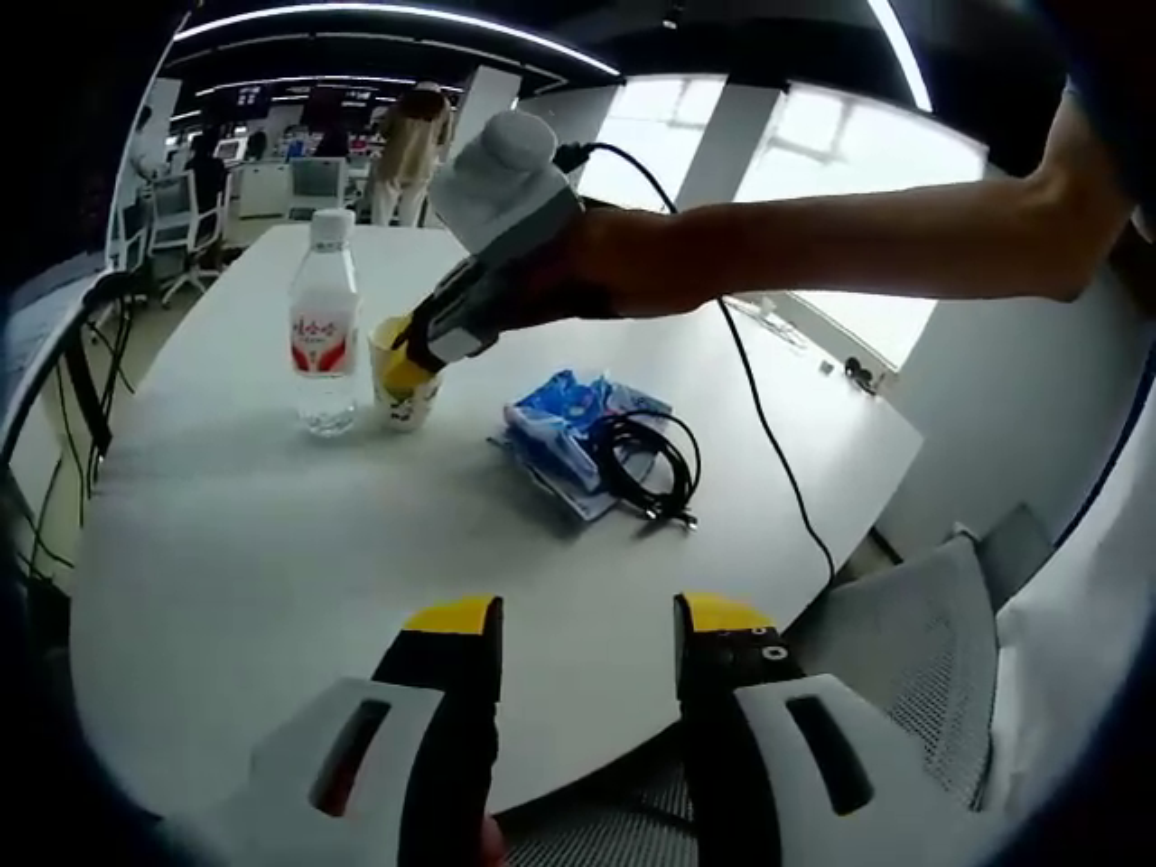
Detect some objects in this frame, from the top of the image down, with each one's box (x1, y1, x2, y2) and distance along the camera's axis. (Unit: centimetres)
- black coiled cable: [555, 143, 836, 582], 17.1 cm
- white office chair: [287, 157, 349, 220], 160.1 cm
- clear plastic water bottle: [289, 210, 359, 437], 19.2 cm
- blue plastic package: [491, 368, 670, 520], 30.0 cm
- black coiled cable: [587, 410, 701, 529], 34.7 cm

